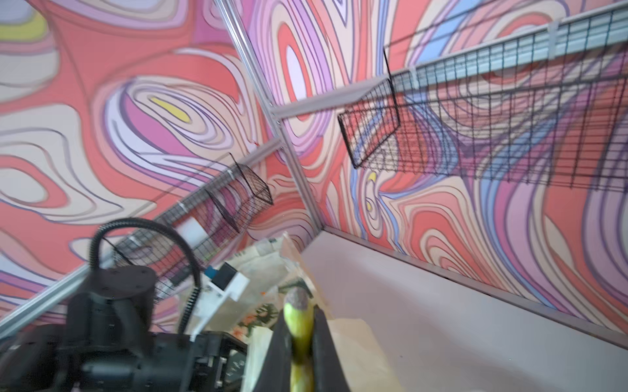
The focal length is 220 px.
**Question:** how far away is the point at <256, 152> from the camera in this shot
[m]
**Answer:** Roughly 0.714 meters.

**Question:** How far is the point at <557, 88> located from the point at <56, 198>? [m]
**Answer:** The distance is about 0.894 meters.

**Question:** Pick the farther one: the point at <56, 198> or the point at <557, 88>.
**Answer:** It's the point at <56, 198>.

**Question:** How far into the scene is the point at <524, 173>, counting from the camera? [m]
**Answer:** I'd say 0.361 meters.

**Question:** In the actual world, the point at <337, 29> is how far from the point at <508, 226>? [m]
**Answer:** Around 0.497 meters.

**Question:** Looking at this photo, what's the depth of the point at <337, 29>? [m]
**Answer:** Looks like 0.455 meters.

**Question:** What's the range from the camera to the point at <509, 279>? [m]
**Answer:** The point at <509, 279> sits about 0.466 meters away.

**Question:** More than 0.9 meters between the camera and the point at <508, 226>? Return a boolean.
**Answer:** False

